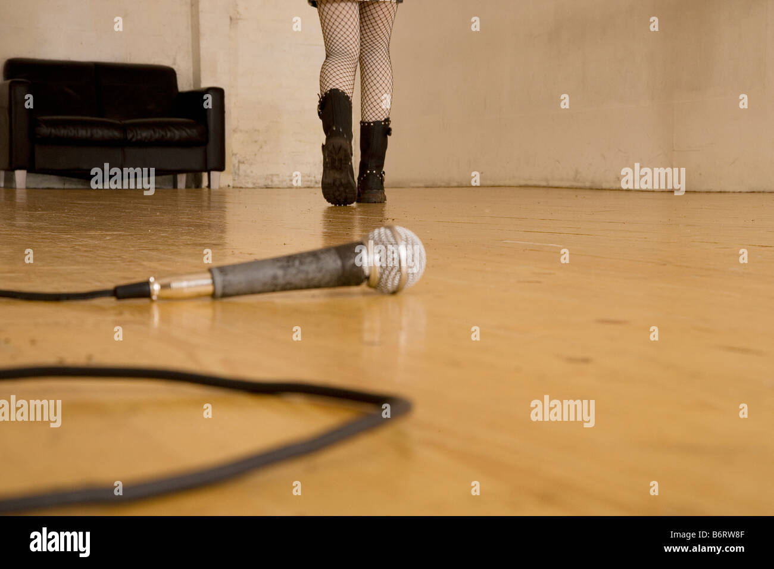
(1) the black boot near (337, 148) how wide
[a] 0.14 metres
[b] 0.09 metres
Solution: b
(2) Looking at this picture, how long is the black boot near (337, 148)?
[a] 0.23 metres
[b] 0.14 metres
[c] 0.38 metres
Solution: c
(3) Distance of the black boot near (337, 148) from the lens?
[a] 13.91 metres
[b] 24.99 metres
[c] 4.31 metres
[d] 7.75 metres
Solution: c
